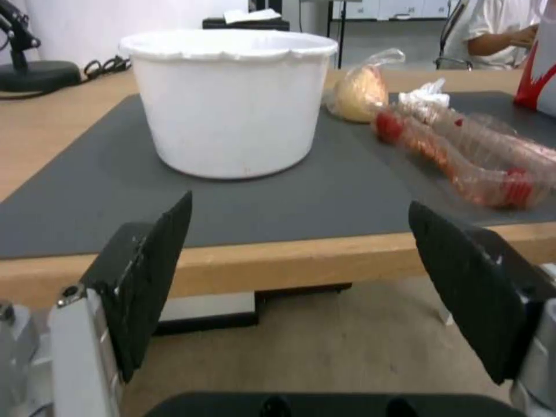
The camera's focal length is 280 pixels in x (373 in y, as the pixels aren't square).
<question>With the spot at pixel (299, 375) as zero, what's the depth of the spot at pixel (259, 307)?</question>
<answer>0.201 m</answer>
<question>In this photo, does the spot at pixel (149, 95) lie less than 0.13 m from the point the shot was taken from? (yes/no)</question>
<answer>No</answer>
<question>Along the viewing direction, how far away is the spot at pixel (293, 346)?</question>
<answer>1.082 m</answer>
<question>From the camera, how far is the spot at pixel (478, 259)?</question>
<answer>0.086 m</answer>
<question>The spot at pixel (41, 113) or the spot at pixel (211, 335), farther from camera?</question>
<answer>The spot at pixel (211, 335)</answer>
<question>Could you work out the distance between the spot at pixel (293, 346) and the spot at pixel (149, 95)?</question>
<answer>0.970 m</answer>
